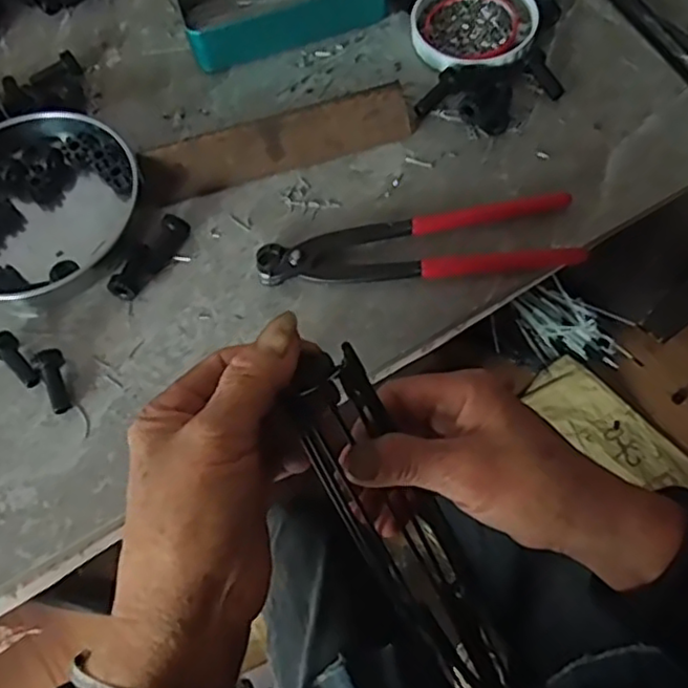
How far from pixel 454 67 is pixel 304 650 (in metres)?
0.45

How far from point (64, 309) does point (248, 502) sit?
0.25 meters

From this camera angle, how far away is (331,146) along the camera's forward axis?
46.4 centimetres

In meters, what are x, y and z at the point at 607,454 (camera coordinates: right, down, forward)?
(0.452, 0.189, 1.155)

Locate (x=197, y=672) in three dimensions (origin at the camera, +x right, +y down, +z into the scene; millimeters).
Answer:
(-50, 113, 232)

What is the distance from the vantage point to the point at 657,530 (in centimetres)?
29.7

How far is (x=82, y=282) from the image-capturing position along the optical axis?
0.44m

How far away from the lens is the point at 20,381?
0.41 meters

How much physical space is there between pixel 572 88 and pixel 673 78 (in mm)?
70

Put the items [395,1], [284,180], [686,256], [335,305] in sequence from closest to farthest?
1. [335,305]
2. [284,180]
3. [395,1]
4. [686,256]

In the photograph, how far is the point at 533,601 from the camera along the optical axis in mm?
520

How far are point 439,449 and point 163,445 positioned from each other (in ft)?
0.40

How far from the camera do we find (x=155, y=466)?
0.819ft

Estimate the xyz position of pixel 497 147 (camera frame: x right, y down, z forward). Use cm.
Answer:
(10.5, -13.4, 46.0)

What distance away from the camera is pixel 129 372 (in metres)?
0.41

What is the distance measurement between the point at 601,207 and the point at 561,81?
0.367 feet

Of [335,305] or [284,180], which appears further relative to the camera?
[284,180]

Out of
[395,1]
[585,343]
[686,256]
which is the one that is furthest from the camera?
[585,343]

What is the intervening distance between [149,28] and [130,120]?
0.09 metres

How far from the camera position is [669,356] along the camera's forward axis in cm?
122.7

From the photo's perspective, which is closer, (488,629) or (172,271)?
(172,271)

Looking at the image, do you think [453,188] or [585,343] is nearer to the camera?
[453,188]

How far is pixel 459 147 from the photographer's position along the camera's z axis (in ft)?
1.51
